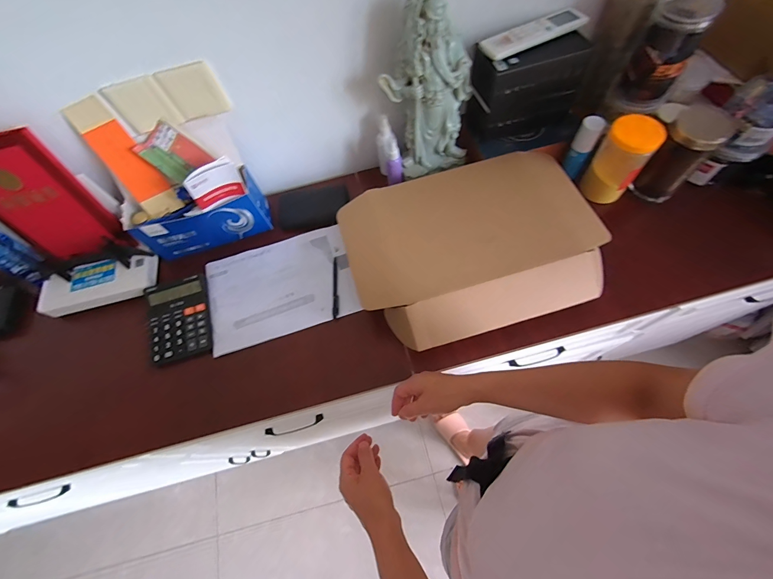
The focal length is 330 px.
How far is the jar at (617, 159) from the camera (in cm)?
64.3
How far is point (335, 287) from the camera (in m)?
0.661
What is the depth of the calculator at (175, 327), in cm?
65.0
